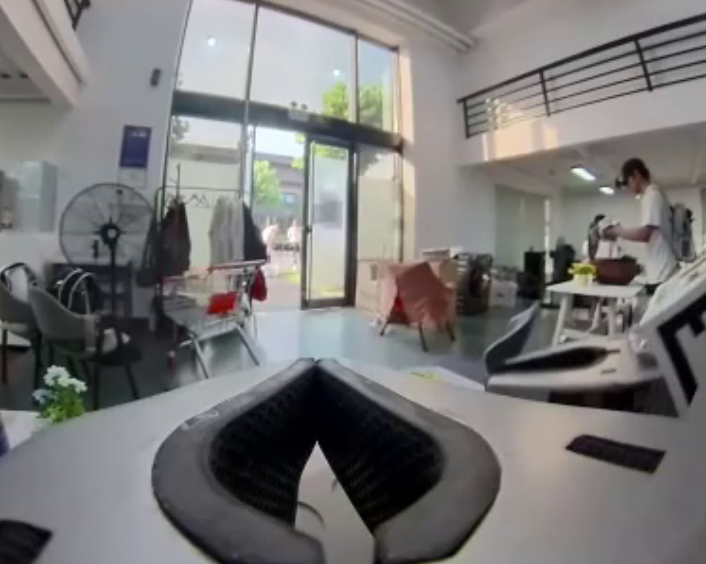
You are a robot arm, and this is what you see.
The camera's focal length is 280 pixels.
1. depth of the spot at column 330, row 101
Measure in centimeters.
352.0 centimeters
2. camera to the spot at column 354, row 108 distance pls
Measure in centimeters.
375.2 centimeters
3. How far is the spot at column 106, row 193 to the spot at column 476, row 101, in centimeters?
560.1 centimeters
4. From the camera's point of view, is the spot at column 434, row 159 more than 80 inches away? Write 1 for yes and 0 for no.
1
